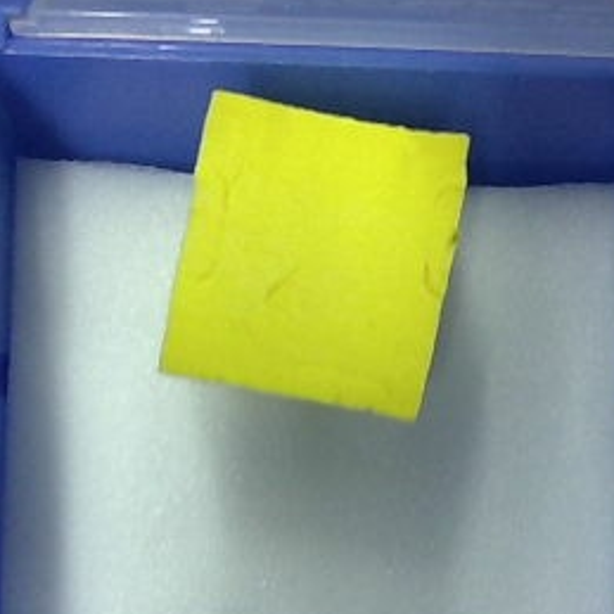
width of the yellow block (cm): 5.7
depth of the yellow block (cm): 23.6
